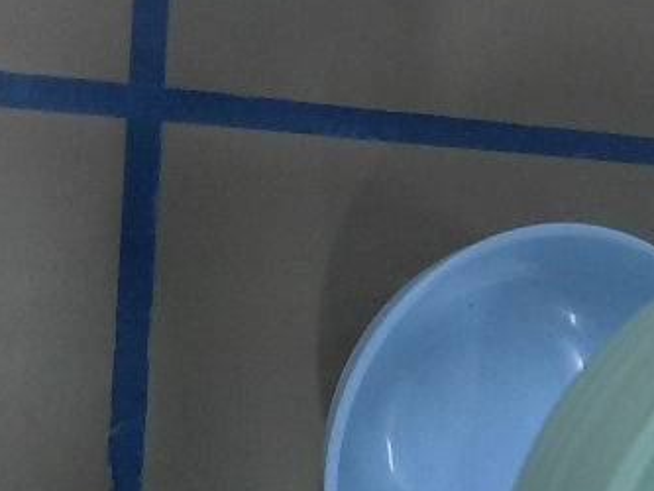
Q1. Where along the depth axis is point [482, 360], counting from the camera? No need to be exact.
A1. Roughly 285 millimeters from the viewpoint.

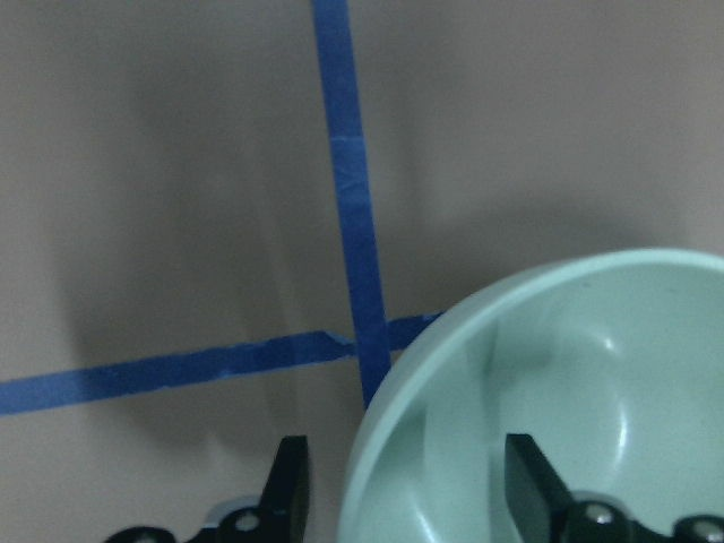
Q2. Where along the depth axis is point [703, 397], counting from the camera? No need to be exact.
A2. Roughly 153 millimeters from the viewpoint.

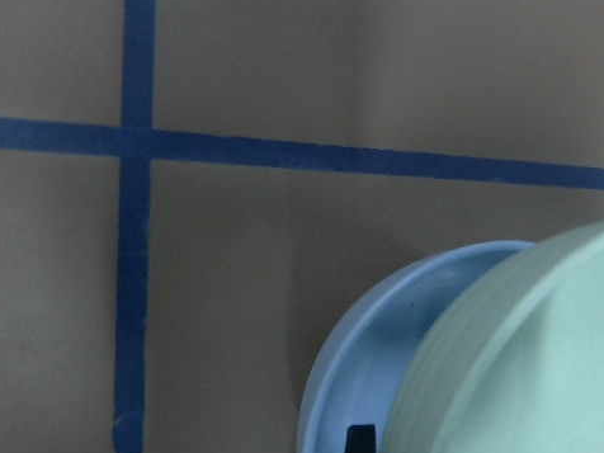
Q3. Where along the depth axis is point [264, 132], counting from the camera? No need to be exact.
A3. Roughly 214 millimeters from the viewpoint.

